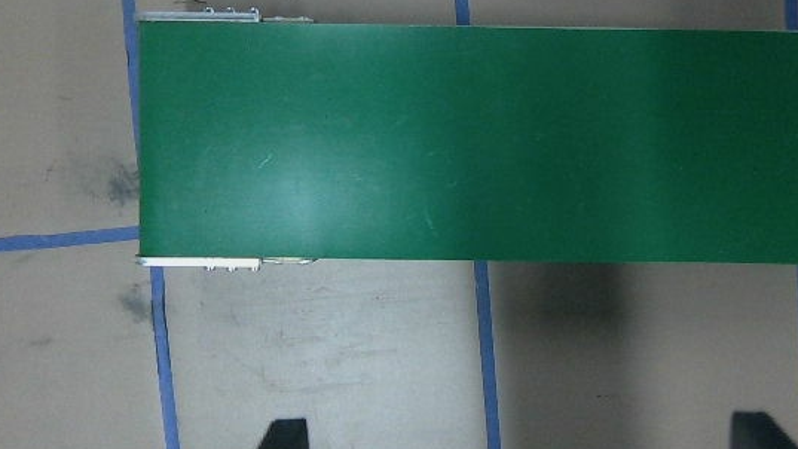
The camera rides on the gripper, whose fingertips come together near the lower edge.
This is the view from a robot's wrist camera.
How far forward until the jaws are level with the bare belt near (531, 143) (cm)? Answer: Close to 29.1 centimetres.
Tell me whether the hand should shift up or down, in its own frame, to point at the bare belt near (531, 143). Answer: Go up.
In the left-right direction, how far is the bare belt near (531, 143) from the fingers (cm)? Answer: Something like 3.3 centimetres right.
